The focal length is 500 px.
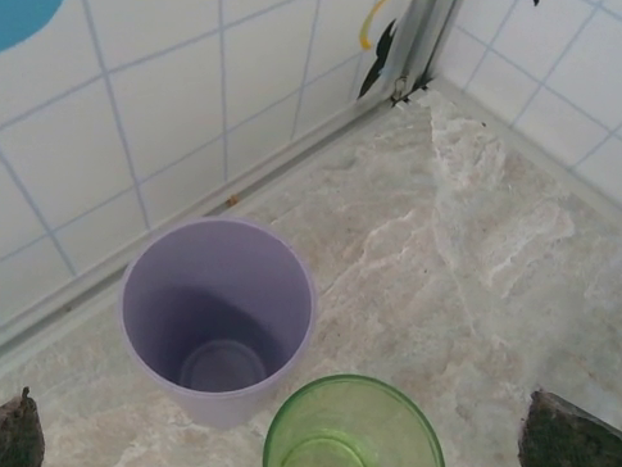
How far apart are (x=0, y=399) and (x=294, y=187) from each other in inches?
10.21

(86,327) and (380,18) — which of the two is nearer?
(86,327)

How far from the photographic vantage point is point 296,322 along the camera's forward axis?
0.816ft

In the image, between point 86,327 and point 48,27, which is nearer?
point 48,27

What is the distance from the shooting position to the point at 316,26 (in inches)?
15.68

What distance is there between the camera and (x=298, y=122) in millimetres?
483

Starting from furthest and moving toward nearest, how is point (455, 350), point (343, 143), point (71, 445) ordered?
point (343, 143) → point (455, 350) → point (71, 445)

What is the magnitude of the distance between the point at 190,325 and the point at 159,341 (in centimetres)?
3.7

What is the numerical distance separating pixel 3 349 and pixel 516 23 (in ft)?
1.633

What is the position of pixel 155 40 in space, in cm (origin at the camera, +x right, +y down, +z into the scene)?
(-9.1, -11.3, 29.2)

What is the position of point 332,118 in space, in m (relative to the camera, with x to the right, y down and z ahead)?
(0.022, -0.118, 0.524)

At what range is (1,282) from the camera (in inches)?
13.08

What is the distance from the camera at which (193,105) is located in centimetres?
35.6

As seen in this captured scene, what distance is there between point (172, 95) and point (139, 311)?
0.165 meters

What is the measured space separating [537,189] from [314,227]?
20.5 centimetres

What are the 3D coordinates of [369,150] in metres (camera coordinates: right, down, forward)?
(0.051, -0.073, 0.451)

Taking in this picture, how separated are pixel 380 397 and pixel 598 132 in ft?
1.126

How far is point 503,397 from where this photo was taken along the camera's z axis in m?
0.346

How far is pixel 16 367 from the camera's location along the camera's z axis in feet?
1.018

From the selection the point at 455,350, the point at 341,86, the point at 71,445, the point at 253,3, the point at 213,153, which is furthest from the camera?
the point at 341,86

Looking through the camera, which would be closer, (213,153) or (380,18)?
(213,153)

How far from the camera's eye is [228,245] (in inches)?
10.04

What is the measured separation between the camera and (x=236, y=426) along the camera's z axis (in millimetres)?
306
